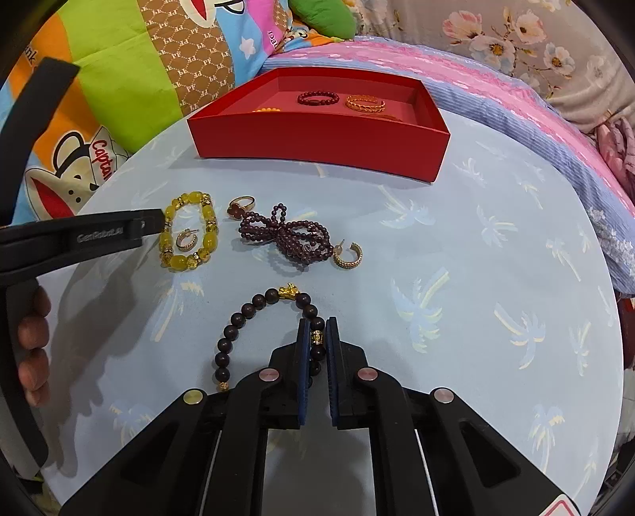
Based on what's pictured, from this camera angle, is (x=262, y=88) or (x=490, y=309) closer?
(x=490, y=309)

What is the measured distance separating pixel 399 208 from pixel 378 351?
107mm

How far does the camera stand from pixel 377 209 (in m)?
0.17

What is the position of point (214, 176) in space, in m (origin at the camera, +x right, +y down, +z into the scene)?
(-0.097, -0.085, 0.206)

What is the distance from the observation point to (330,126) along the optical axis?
17.1 centimetres

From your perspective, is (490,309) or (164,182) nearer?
(490,309)

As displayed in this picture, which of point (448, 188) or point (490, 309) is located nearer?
point (490, 309)

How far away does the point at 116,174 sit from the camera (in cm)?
23.3

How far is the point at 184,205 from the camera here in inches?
7.38

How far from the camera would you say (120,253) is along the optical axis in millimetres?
161

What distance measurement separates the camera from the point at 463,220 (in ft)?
0.56

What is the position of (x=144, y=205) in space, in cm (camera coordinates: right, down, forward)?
(-17.0, -6.0, 19.1)

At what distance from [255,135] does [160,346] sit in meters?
0.18

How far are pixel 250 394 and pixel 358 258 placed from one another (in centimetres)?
10.8

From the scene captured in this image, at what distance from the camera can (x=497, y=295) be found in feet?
0.44

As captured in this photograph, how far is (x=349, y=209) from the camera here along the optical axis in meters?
0.17

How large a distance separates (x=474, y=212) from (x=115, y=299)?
295mm
